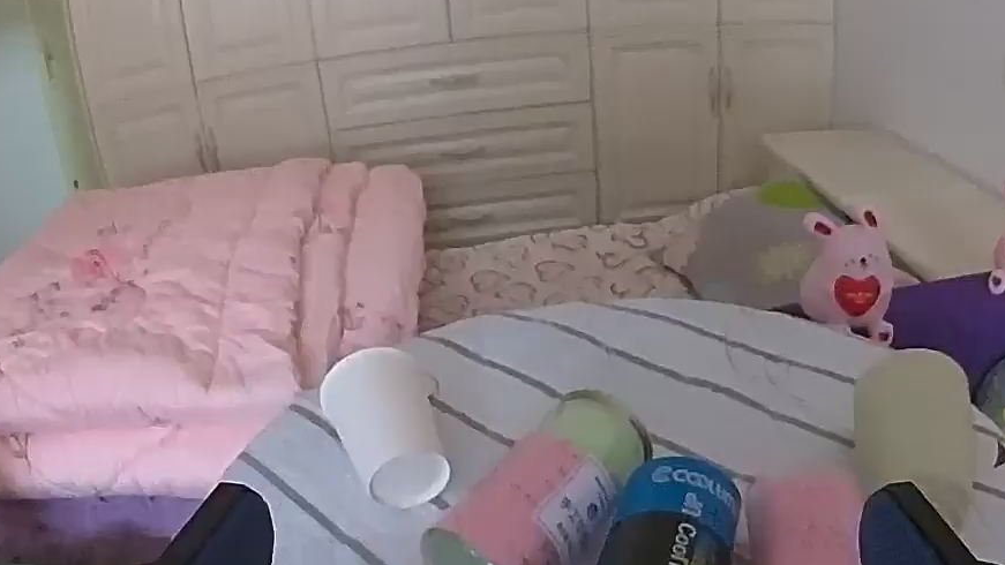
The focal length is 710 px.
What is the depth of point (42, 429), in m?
0.815
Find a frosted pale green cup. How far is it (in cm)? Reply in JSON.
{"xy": [912, 436], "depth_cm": 35.3}
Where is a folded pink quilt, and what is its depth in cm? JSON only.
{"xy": [151, 343], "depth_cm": 89.3}
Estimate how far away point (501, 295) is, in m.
1.521
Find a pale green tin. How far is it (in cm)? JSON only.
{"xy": [595, 430], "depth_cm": 38.4}
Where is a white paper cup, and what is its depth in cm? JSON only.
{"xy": [387, 430], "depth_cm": 40.4}
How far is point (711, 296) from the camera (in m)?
1.368
